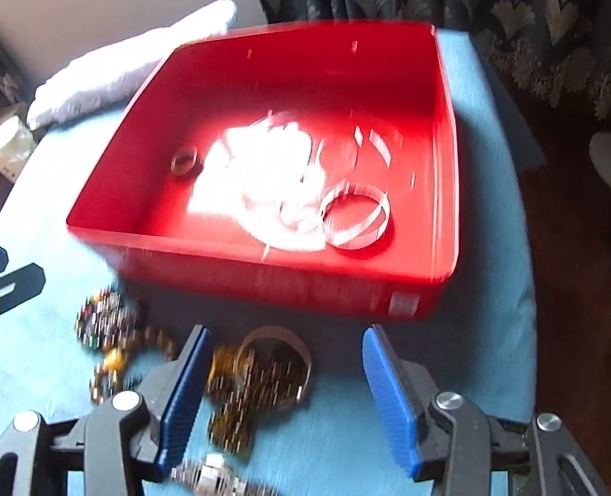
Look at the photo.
Depth reading at the red tray at (229, 267)?
[A] 182 mm [B] 356 mm [C] 48 mm [D] 94 mm
[A] 182 mm
What is the depth value of the silver watch at (224, 483)?
[A] 166 mm [B] 113 mm
[A] 166 mm
The spot at pixel (57, 288) vs the spot at pixel (262, 287), which is nearer the lens?
[A] the spot at pixel (57, 288) [B] the spot at pixel (262, 287)
[B] the spot at pixel (262, 287)
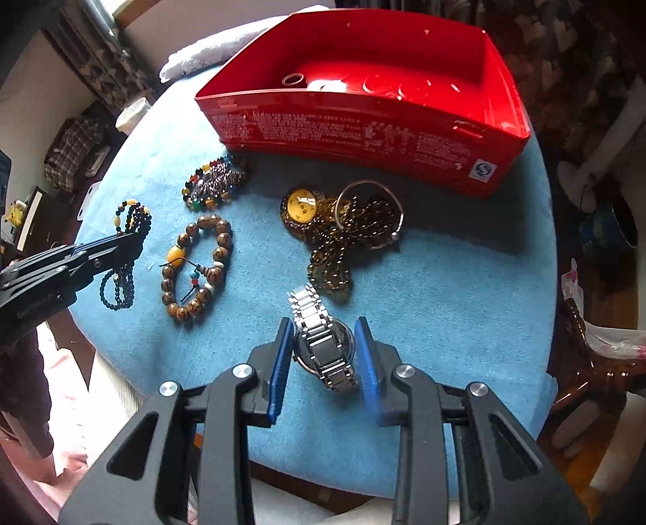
Depth reading at the spot at pixel (504, 192)?
[A] 416 mm [B] 153 mm [C] 252 mm [D] 688 mm
[B] 153 mm
What is the depth value of the silver metal watch at (323, 343)?
[A] 38 mm [B] 65 mm [C] 22 mm [D] 112 mm
[D] 112 mm
The spot at pixel (246, 173) vs the red box at (363, 129), which is nearer the lens?
[A] the red box at (363, 129) [B] the spot at pixel (246, 173)
[A] the red box at (363, 129)
